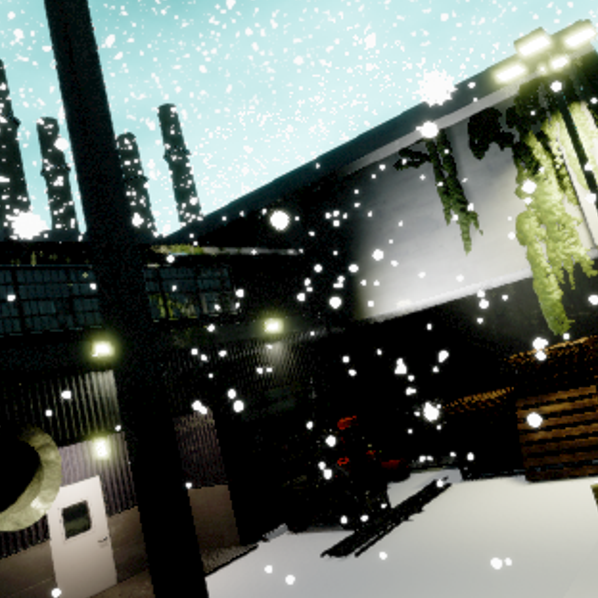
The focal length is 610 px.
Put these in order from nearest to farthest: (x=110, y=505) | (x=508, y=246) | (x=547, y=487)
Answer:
1. (x=547, y=487)
2. (x=110, y=505)
3. (x=508, y=246)

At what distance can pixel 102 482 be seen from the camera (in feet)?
49.9

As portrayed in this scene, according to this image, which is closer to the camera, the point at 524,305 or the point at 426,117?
the point at 426,117

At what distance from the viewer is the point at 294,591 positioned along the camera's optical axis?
11.5 metres

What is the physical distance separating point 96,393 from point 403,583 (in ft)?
23.9

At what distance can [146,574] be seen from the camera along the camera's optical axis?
15.2 metres

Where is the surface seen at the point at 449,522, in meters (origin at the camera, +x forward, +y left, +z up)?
(13.36, -3.13, -4.61)

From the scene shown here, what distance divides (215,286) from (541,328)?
38.6 feet

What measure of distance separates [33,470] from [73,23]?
5311 mm

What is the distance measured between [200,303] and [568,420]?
9.59 m

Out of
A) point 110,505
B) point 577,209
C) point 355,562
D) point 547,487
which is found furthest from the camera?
point 577,209

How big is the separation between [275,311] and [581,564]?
444 inches

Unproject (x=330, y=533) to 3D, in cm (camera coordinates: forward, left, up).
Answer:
(1488, -72, -542)

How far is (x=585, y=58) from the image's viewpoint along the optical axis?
16.5 meters

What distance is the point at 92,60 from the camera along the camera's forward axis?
3320 millimetres

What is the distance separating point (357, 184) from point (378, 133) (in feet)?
7.46

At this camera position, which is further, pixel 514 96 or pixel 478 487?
pixel 514 96

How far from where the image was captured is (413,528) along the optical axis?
44.7ft

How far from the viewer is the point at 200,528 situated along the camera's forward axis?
16.4m

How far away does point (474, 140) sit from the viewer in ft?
61.0

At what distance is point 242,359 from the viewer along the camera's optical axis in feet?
56.8

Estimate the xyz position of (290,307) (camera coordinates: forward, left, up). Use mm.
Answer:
(19627, 298, -193)

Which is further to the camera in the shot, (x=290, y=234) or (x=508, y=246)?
(x=290, y=234)
